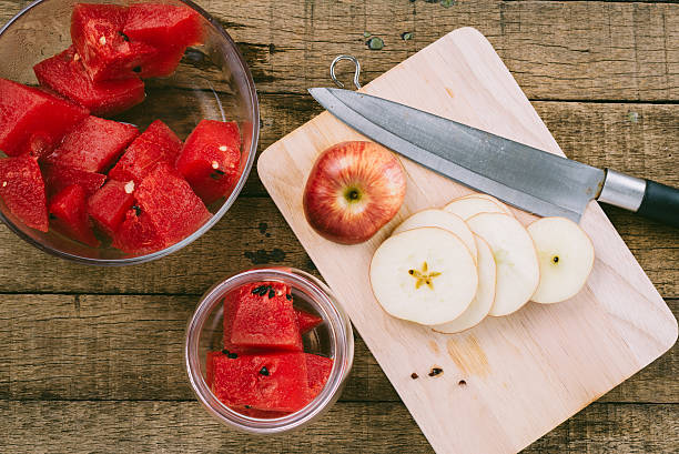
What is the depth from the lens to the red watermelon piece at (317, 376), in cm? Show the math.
Edge pixels: (307, 353), (311, 399)
Actual span parallel to the image plane ≈ 3.3 cm
Span in pixels = √((311 − 307)² + (399 − 353)²) = 46 px
Focal length ≈ 1150 px
Distance from the camera = focal length × actual span ÷ span in pixels = 1150 × 3.3 ÷ 46 = 82.5 cm
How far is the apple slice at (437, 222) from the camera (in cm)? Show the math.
Edge pixels: (396, 227), (478, 254)
Actual span parallel to the image plane ≈ 6.3 cm
Span in pixels = √((478 − 396)² + (254 − 227)²) = 86 px
Distance from the camera = focal length × actual span ÷ span in pixels = 1150 × 6.3 ÷ 86 = 84.2 cm
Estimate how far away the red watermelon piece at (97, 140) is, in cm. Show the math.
Edge pixels: (46, 158), (138, 130)
Actual span parallel to the image plane ≈ 6.7 cm
Span in pixels = √((138 − 46)² + (158 − 130)²) = 96 px
Distance from the camera = focal length × actual span ÷ span in pixels = 1150 × 6.7 ÷ 96 = 80.3 cm
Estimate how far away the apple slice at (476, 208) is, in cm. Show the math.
Edge pixels: (448, 211), (502, 203)
Actual span parallel to the image plane ≈ 4.1 cm
Span in pixels = √((502 − 448)² + (211 − 203)²) = 55 px
Distance from the camera = focal length × actual span ÷ span in pixels = 1150 × 4.1 ÷ 55 = 85.7 cm
